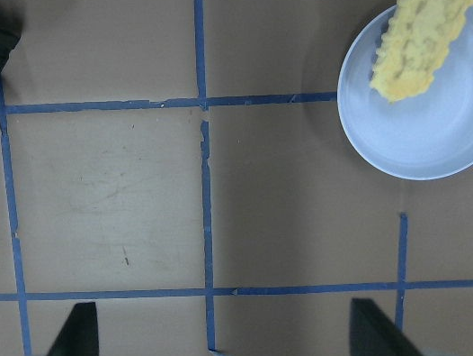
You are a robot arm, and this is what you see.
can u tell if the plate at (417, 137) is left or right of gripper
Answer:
My answer: right.
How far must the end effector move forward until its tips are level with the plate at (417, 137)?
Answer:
338 mm ahead.
